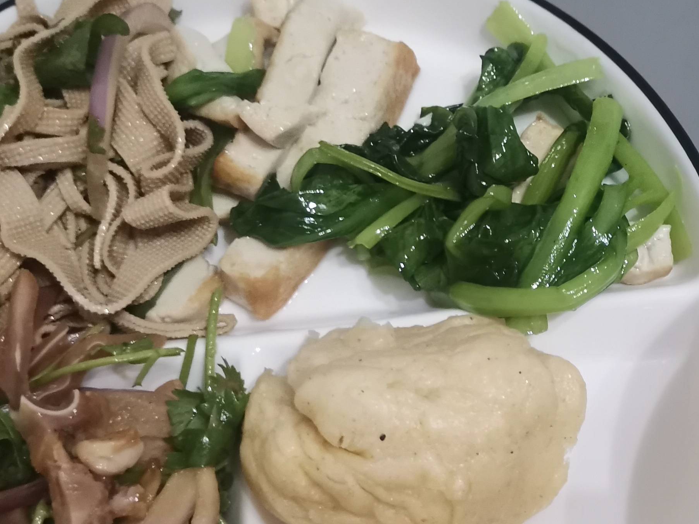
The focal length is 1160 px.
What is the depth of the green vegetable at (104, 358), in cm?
27.3
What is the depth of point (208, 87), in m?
0.30
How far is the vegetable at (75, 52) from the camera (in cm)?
30.1
